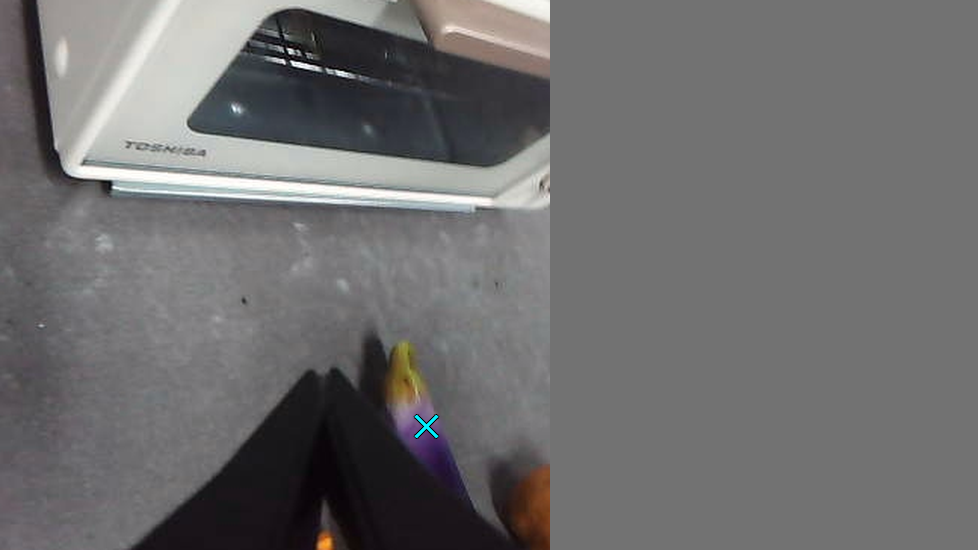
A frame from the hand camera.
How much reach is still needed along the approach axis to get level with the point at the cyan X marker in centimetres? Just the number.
19.1
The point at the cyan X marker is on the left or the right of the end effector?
right
